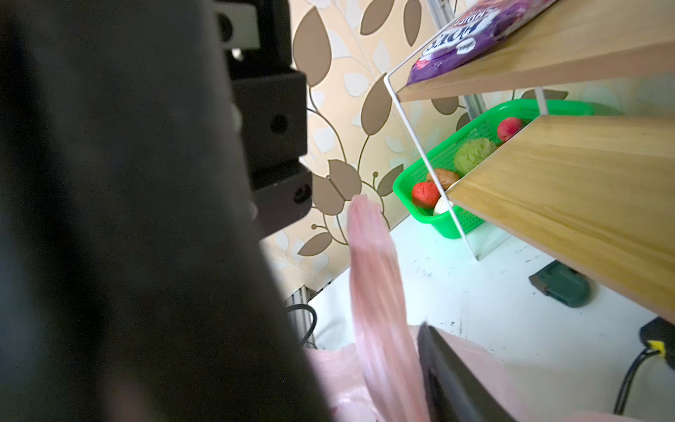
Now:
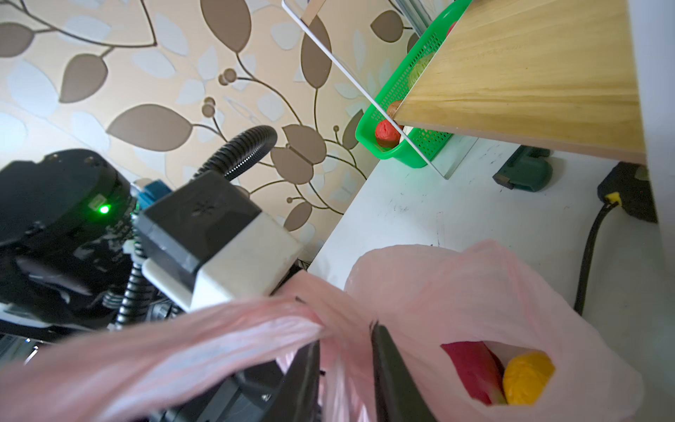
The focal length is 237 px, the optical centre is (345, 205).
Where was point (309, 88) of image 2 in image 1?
[362, 133]
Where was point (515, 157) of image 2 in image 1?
[553, 265]
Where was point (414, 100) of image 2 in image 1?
[471, 185]
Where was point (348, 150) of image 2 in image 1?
[380, 196]
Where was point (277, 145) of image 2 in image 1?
[319, 174]
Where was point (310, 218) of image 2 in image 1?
[327, 249]
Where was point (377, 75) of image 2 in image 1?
[425, 139]
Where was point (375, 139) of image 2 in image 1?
[411, 196]
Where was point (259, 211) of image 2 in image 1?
moved
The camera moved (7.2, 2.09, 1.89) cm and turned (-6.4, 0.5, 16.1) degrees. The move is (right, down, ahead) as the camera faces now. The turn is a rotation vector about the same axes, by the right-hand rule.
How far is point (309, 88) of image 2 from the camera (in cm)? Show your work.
In image 1: (362, 133)
Lens distortion: small, but non-square pixels can throw off triangulation
Depth ~ 61.8 cm
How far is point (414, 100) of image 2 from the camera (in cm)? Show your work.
In image 1: (471, 185)
Lens distortion: small
Without the rotation = (471, 185) rotated by (6.4, -0.5, -16.1) degrees = (457, 124)
Parallax in x = 457 - 414 = 43 px
Pixels from centre = 457 - 345 = 112 px
Depth = (focal length * move right - pixels from centre * move ahead) / parallax = (237 * 7.2 - 112 * 1.89) / 43 = (1706.4 - 211.68) / 43 = 1494.72 / 43 = 34.8 cm
